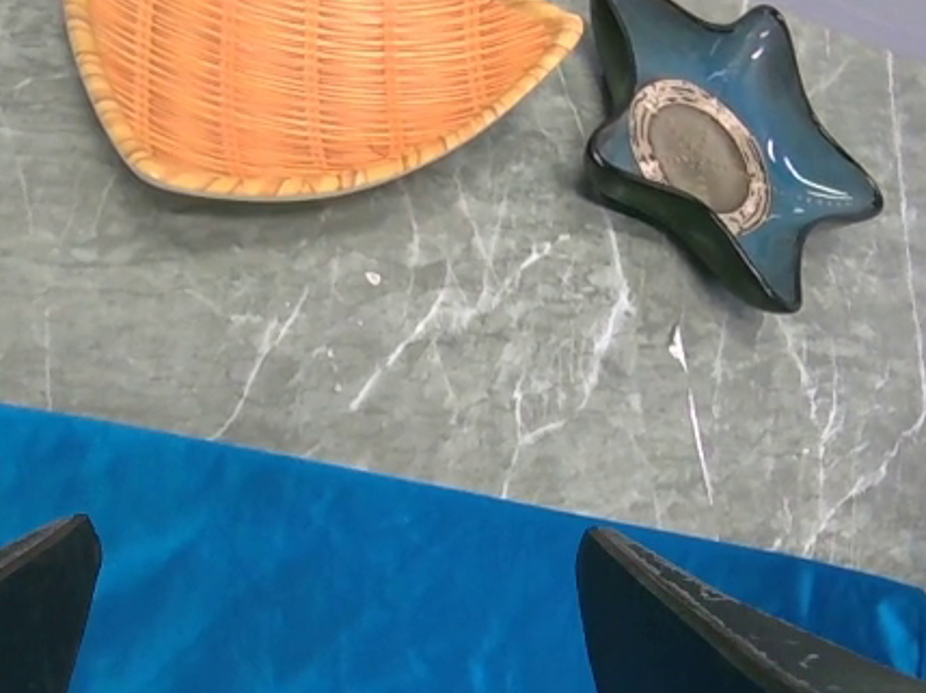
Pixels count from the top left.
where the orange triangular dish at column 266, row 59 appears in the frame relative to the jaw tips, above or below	above
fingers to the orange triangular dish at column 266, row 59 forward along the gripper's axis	31 cm
